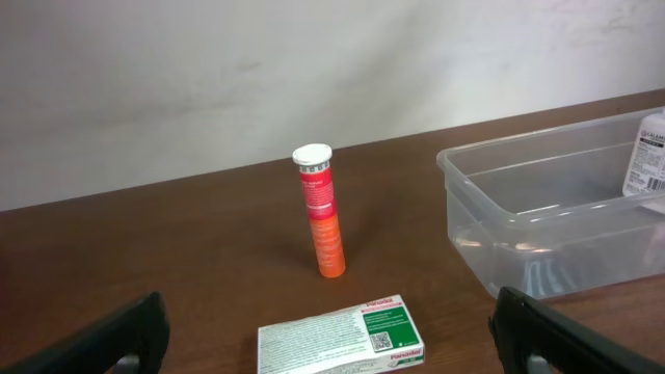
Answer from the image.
Relative to my fingertips, how far to the side is the orange tube near x=323, y=212? Report lengths in meters. 0.009 to the left
Tell me how far into the scene the orange tube near x=323, y=212 sits, measured from the camera. Report lengths in meters. 0.308
